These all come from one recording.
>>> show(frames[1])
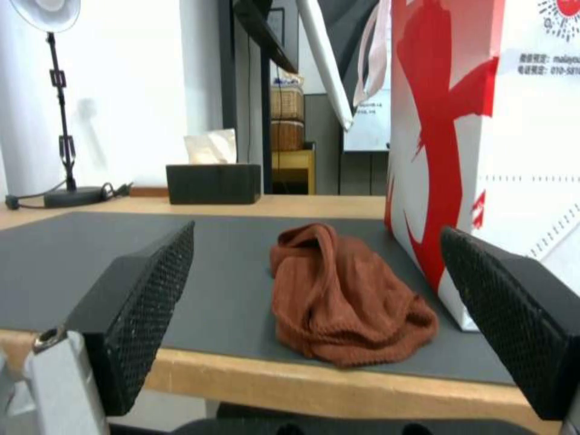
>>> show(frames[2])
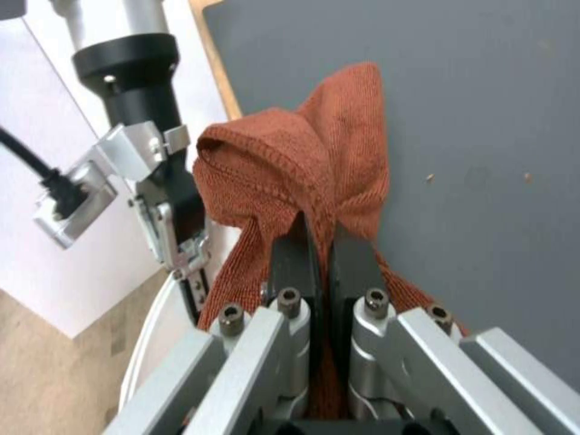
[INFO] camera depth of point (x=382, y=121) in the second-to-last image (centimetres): 230
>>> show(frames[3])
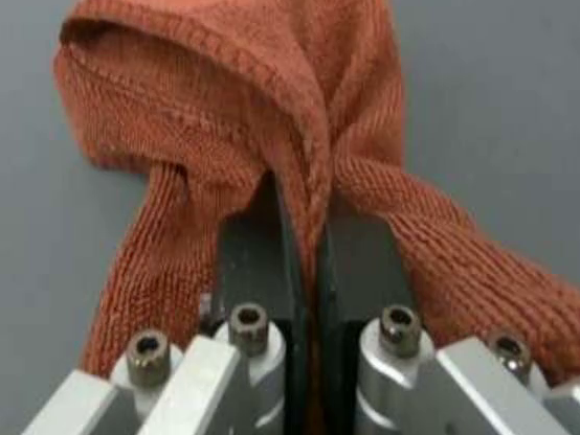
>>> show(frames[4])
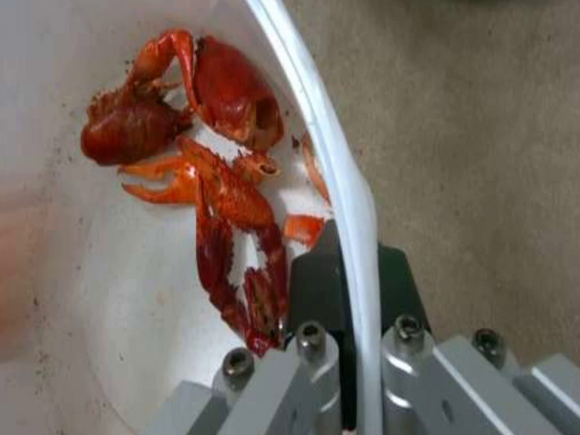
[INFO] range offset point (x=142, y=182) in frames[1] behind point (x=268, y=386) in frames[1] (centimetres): 76
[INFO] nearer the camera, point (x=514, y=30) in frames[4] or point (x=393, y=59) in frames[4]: point (x=514, y=30) in frames[4]
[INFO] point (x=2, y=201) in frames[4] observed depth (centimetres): 20
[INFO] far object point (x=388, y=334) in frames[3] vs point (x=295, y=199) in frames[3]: point (x=295, y=199) in frames[3]
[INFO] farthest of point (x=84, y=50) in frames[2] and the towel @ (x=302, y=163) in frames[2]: point (x=84, y=50) in frames[2]
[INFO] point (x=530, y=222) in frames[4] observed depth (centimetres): 64
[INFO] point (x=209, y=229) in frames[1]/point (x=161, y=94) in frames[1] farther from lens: point (x=161, y=94) in frames[1]
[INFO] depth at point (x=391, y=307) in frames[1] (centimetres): 26
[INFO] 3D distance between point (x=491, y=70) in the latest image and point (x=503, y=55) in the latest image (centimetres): 3
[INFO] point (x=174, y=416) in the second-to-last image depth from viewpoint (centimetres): 7
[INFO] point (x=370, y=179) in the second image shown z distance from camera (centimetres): 16
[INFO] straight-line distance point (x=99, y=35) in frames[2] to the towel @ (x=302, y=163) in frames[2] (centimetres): 19
